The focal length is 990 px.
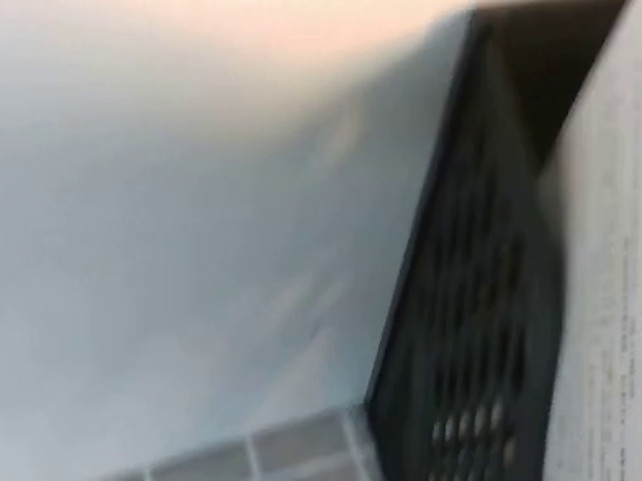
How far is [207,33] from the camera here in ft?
0.865

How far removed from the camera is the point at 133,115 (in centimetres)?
28.4

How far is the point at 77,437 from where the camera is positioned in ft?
1.452

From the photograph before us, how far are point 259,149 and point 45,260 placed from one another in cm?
8.1

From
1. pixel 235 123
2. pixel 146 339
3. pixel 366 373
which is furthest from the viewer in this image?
pixel 366 373

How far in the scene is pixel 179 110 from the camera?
11.25 inches

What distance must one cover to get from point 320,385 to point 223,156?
0.699 ft

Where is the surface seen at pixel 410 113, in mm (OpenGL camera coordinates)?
(29, 42, -323)

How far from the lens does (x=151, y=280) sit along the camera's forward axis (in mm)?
360

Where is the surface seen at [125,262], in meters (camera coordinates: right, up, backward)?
(-0.067, -0.008, -0.346)

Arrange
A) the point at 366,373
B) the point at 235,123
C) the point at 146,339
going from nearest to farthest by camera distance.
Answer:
the point at 235,123
the point at 146,339
the point at 366,373

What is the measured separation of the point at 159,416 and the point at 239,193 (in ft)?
0.550

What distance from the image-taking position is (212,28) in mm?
263

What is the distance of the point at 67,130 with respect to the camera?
281 mm

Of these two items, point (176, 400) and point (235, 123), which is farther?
point (176, 400)

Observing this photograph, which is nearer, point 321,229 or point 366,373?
point 321,229

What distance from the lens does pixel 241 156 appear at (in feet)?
1.024

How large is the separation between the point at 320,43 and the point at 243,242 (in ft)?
0.333

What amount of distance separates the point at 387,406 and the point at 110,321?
0.159m

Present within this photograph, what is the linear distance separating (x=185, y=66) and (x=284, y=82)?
0.031 m

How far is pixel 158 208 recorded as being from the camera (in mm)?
325

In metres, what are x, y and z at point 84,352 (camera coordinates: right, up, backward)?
(-0.090, -0.043, -0.388)

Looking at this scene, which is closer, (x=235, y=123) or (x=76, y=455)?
(x=235, y=123)
